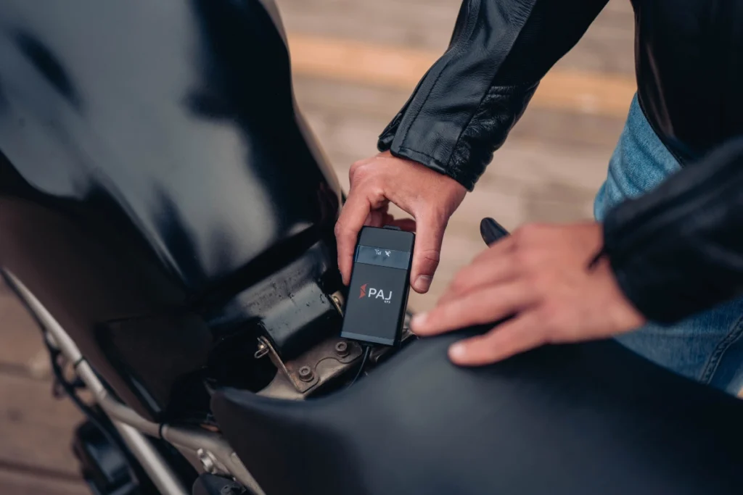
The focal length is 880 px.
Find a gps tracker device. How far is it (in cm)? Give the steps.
Position in the image: (379, 286)
Edges: (368, 343), (390, 227)
Span in the image = √((390 − 368)² + (343 − 227)²) = 118 px
Physical span ≈ 10.0 cm
Depth = focal length × physical span ÷ span in the image = 880 × 10.0 ÷ 118 = 74.6 cm
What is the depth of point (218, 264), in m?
0.73
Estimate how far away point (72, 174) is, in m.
0.72
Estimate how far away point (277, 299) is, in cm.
75.7
